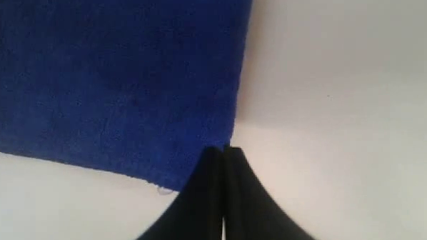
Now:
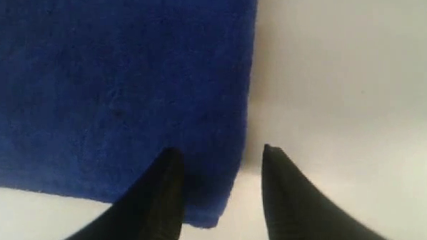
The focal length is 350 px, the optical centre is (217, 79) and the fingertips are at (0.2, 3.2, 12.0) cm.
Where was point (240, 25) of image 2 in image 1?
[233, 40]
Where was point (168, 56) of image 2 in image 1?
[178, 59]
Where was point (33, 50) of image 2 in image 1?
[71, 48]
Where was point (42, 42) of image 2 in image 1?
[79, 43]
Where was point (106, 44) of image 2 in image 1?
[128, 47]
